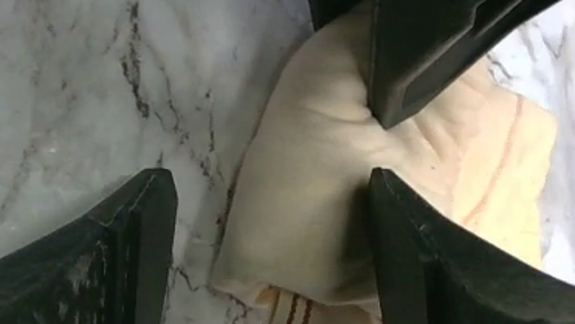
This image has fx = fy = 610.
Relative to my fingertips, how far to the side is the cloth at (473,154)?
Should be 6.2 centimetres to the right.
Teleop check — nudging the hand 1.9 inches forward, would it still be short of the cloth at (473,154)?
No.
